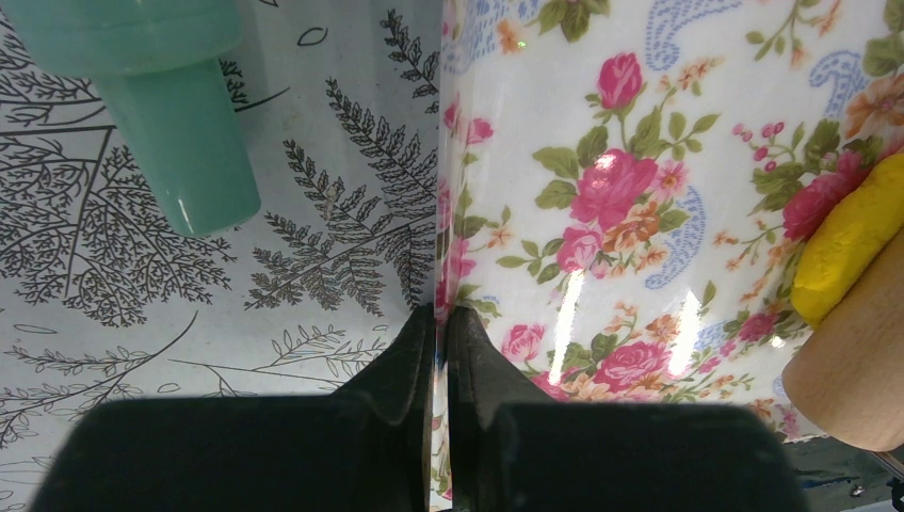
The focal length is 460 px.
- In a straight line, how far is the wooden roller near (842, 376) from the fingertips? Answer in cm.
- 13.8 cm
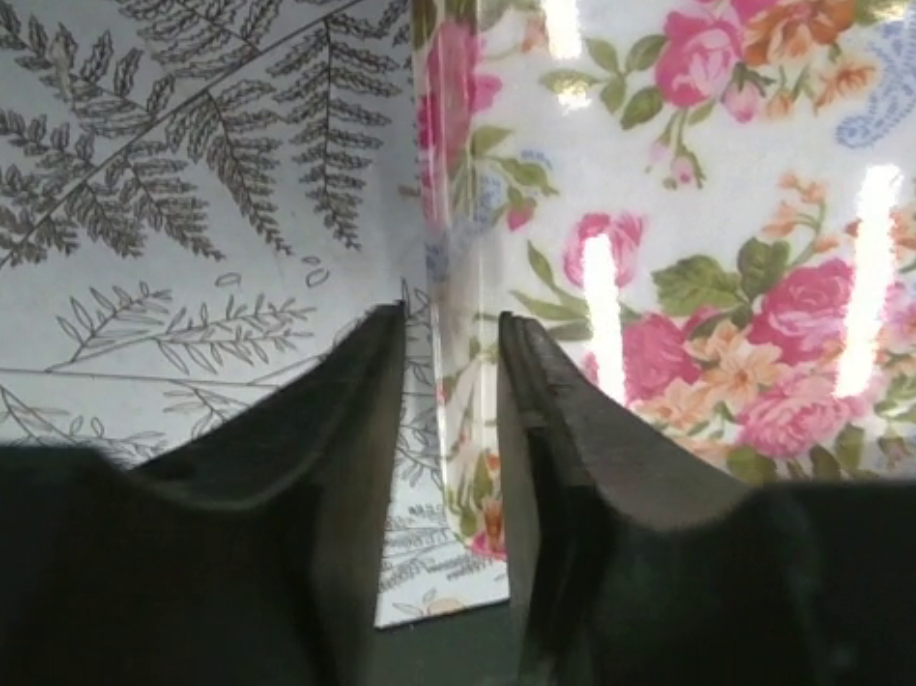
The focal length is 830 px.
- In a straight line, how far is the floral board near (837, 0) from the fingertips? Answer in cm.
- 8.6 cm
